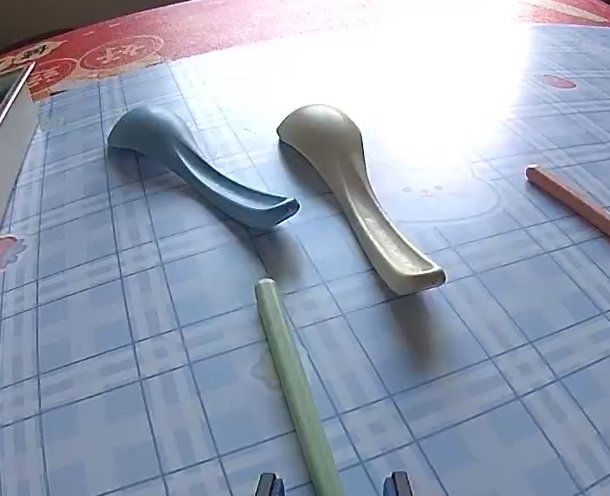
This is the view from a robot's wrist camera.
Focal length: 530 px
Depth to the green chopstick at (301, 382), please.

Approx. 0.148 meters

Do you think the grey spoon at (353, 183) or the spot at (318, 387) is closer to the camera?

The spot at (318, 387)

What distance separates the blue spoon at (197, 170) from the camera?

Approx. 0.232 meters

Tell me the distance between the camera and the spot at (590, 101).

Approx. 0.310 meters

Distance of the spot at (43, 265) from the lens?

Approx. 0.201 meters

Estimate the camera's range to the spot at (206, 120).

Approx. 0.286 meters

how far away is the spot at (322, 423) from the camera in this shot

Approx. 0.140 meters

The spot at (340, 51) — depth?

Approx. 0.366 meters

